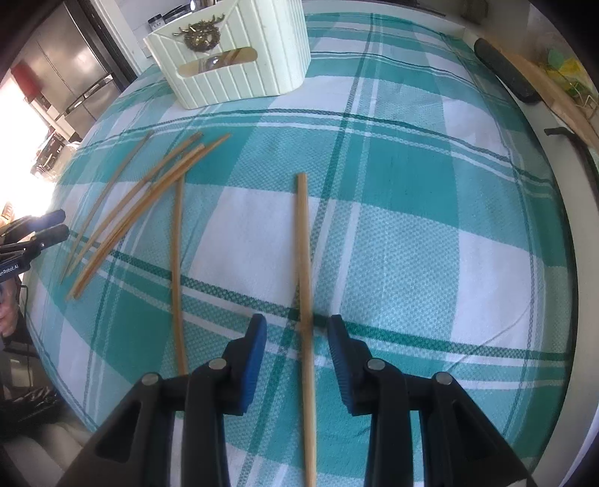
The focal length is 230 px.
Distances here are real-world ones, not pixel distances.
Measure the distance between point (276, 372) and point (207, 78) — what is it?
10.97 inches

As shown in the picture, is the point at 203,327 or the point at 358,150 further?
the point at 358,150

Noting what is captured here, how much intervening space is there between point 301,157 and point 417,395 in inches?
6.60

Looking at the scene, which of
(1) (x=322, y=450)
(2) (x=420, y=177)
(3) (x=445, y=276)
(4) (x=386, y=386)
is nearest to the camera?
(4) (x=386, y=386)

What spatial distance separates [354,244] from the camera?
5.39 inches

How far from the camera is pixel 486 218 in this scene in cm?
12.6

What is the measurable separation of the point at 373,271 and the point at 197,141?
7.86 inches

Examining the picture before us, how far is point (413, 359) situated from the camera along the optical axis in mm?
110

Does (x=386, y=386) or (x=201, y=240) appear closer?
(x=386, y=386)

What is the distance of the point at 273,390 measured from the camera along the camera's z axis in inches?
4.59

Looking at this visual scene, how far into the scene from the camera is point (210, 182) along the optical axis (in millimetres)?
171

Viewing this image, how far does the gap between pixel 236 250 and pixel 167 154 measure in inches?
5.79

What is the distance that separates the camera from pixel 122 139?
0.241 metres

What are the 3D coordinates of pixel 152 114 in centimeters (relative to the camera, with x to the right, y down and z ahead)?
(-21.4, -21.8, 24.4)

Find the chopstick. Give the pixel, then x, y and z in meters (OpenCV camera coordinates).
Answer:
(305,285), at (0.006, 0.015, 0.133)

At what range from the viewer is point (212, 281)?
14.4cm

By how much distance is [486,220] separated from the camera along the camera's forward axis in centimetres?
12.6

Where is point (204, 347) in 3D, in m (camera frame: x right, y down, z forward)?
(-0.058, 0.056, 0.130)
